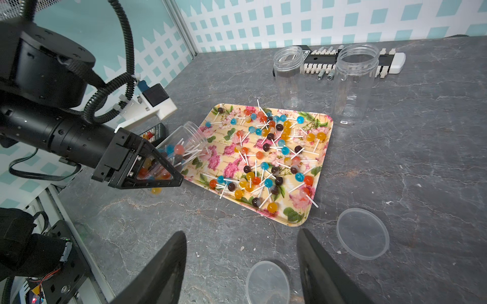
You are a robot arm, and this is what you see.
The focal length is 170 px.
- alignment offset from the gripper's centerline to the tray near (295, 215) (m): 0.083 right / 0.114 down
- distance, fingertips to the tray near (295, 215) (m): 0.190
